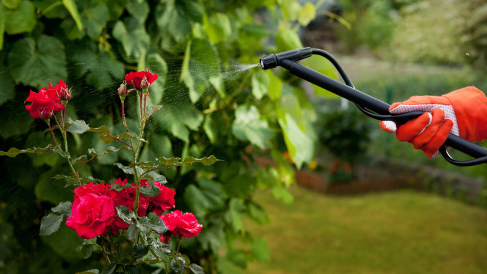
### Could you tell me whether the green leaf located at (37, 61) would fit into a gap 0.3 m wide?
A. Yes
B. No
A

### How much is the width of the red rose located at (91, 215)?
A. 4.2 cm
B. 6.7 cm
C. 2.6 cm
B

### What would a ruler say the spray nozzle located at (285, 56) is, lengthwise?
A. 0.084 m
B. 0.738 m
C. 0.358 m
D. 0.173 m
A

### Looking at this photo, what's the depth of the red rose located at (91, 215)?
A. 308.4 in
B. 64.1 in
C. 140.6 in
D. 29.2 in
D

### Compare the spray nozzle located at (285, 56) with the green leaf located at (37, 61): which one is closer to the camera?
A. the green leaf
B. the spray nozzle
B

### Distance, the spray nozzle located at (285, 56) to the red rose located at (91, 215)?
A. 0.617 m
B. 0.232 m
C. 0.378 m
C

